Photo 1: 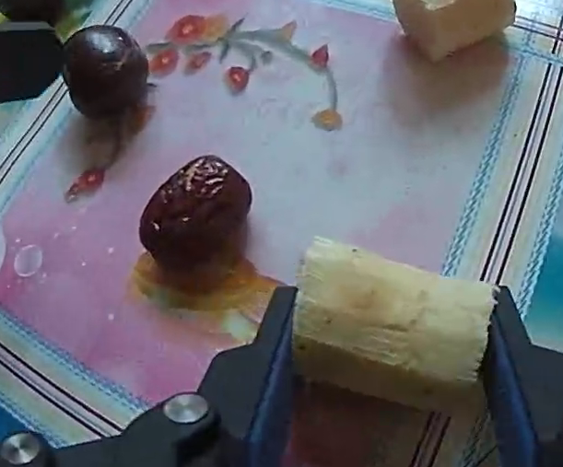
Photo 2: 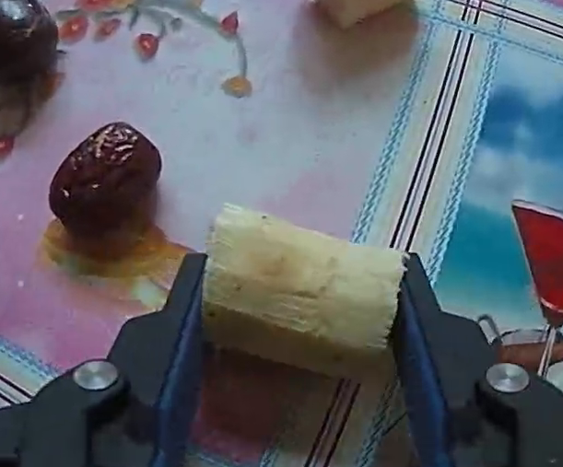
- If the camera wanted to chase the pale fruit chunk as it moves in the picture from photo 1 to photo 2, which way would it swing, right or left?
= left
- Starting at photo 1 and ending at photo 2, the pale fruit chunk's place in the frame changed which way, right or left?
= left
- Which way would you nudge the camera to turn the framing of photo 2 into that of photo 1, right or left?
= left
